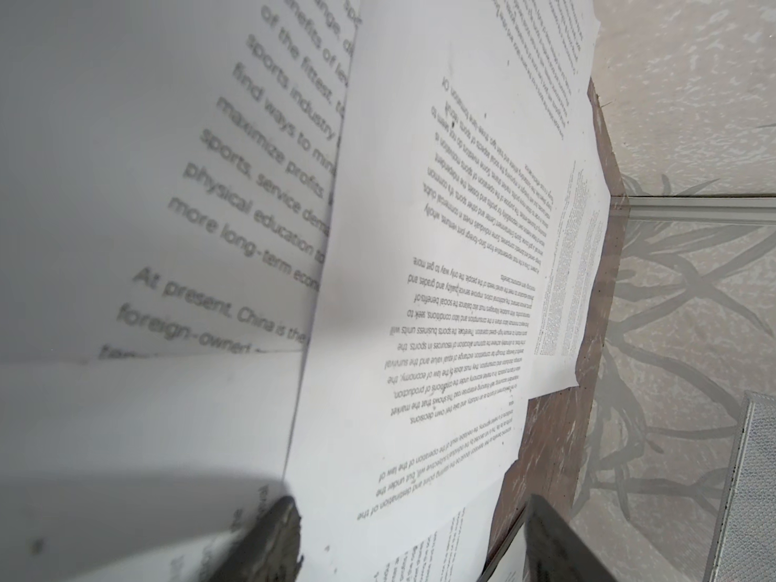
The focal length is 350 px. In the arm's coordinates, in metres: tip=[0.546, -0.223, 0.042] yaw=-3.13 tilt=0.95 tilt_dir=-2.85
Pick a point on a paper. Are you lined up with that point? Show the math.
Paper: pixel (95, 477)
Going straight down, the gripper lands at: (342, 478)
Gap right in the image ≈ -0.054 m
Gap up in the image ≈ 0.033 m
Image right, in the arm's axes = (cos(yaw), sin(yaw)) = (cos(-3.13), sin(-3.13)) = (-1.000, -0.012)
Image up, in the arm's axes = (-sin(yaw), cos(yaw)) = (0.012, -1.000)
Move = gap right * image right + gap up * image up = -0.054 * (-1.000, -0.012) + 0.033 * (0.012, -1.000) = (0.054, -0.032) m
New position = tip + move = (0.546, -0.223) + (0.054, -0.032) = (0.600, -0.255) m
Length of the move = sqrt(0.054^2 + (-0.032)^2) = 0.063 m
Lined up (within 0.02 m)? 0.063 >= 0.02, so no
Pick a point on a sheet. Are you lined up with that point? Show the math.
Sheet: pixel (469, 79)
Going straight down, the gripper lands at: (342, 478)
Gap right in the image ≈ 0.063 m
Gap up in the image ≈ 0.117 m
Image right, in the arm's axes = (cos(yaw), sin(yaw)) = (cos(-3.13), sin(-3.13)) = (-1.000, -0.012)
Image up, in the arm's axes = (-sin(yaw), cos(yaw)) = (0.012, -1.000)
Move = gap right * image right + gap up * image up = 0.063 * (-1.000, -0.012) + 0.117 * (0.012, -1.000) = (-0.062, -0.118) m
New position = tip + move = (0.546, -0.223) + (-0.062, -0.118) = (0.484, -0.341) m
Length of the move = sqrt((-0.062)^2 + (-0.118)^2) = 0.133 m
Lined up (within 0.02 m)? 0.133 >= 0.02, so no
